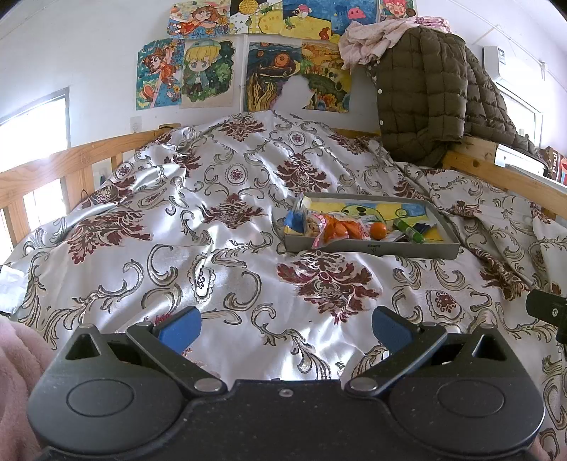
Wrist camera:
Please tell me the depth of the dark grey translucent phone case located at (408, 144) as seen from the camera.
I can't spot any dark grey translucent phone case.
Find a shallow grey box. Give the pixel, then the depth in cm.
(372, 249), 47.5cm
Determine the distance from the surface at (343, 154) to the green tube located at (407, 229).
45.4cm
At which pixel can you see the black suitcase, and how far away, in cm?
This image doesn't seem to have a black suitcase in it.
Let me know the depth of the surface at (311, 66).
109.6cm
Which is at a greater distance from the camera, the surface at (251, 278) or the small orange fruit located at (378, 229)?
the small orange fruit located at (378, 229)
